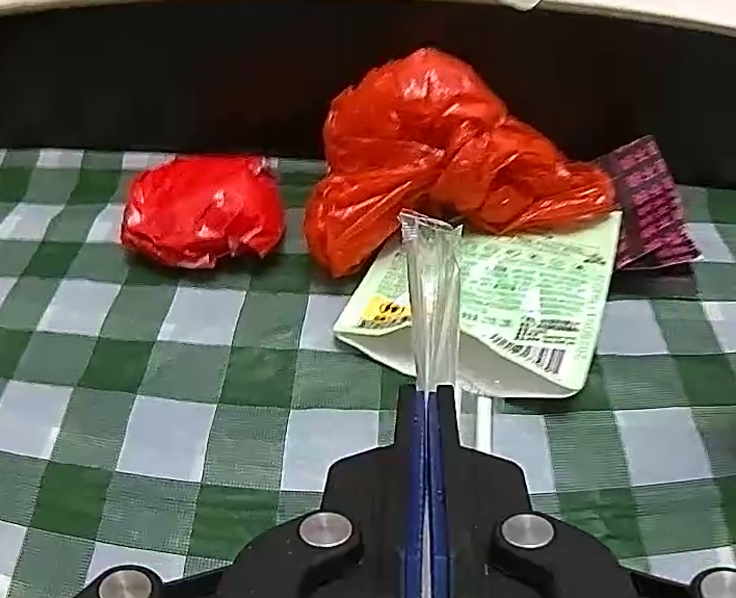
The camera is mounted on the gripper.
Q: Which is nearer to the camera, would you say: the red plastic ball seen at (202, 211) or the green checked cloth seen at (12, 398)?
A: green checked cloth
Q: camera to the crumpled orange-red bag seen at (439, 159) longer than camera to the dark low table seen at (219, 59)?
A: no
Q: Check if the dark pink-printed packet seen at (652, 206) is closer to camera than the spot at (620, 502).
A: no
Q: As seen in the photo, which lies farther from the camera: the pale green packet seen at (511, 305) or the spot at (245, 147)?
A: spot at (245, 147)
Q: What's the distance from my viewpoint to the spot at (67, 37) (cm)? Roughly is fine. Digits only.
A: 29
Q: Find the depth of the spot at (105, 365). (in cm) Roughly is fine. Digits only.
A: 23
